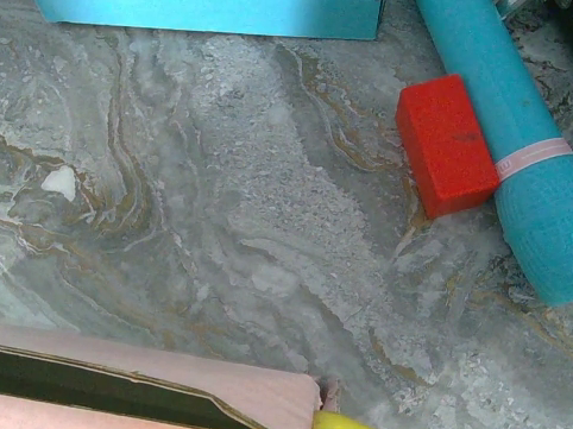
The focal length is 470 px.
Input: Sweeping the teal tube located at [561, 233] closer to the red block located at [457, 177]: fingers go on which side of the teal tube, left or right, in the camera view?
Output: Right
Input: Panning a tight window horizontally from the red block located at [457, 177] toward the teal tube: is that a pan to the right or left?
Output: Right
